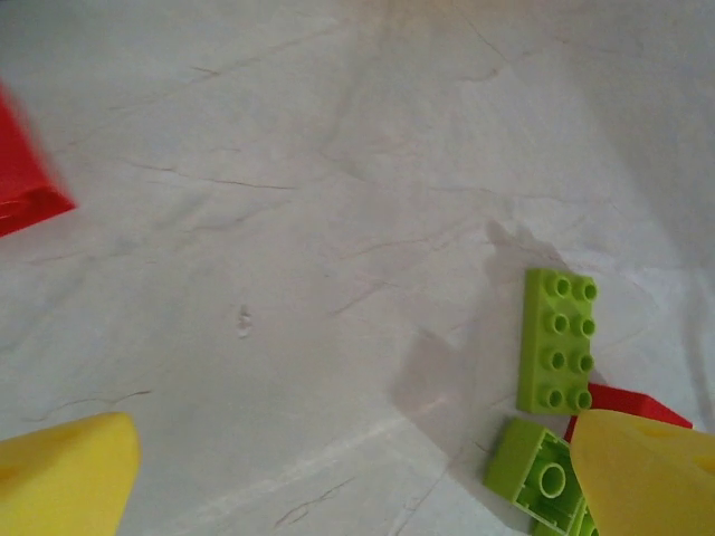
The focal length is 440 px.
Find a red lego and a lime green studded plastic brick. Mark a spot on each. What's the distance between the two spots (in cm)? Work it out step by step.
Red lego: pixel (607, 396), depth ≈ 19.3 cm
Lime green studded plastic brick: pixel (560, 326), depth ≈ 19.2 cm
Gap across the image ≈ 3.8 cm
Depth gap = 19.3 - 19.2 = 0.1 cm
Total distance = sqrt(gap across the image^2 + depth gap^2) = sqrt(3.8^2 + 0.1^2) = 3.8 cm
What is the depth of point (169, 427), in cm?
14.6
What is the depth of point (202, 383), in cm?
15.1
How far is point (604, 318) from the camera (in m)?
0.216
